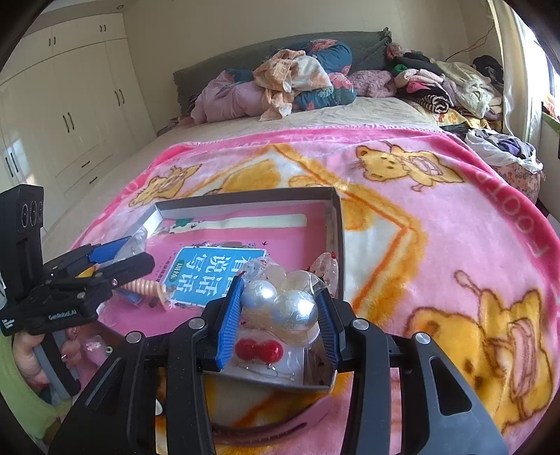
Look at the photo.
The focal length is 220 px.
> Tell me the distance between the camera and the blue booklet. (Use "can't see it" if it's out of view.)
22.5 centimetres
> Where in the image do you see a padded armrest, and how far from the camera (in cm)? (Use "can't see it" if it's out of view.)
can't see it
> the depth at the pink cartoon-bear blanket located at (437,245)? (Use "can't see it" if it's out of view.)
19.4 centimetres
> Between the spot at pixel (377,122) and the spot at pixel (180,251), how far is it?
73.7 centimetres
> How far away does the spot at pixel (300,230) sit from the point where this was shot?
26.2 centimetres
